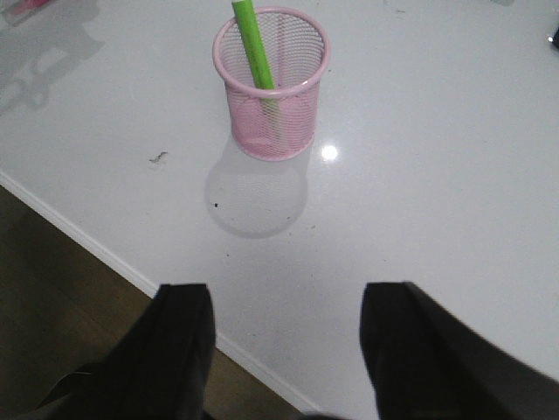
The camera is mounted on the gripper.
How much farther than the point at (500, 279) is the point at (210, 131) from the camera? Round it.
Roughly 0.07 m
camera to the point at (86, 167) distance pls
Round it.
Roughly 0.40 m
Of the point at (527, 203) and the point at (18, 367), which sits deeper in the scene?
The point at (18, 367)
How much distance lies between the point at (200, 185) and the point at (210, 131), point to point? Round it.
Roughly 0.06 m
